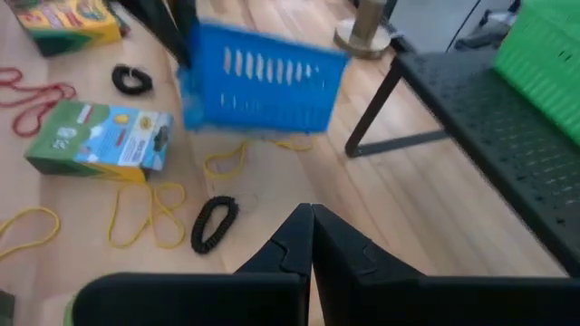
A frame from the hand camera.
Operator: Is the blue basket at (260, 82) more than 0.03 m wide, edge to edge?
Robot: yes
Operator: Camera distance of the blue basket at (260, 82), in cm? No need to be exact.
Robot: around 21 cm
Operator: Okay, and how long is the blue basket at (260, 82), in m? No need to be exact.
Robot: around 0.12 m
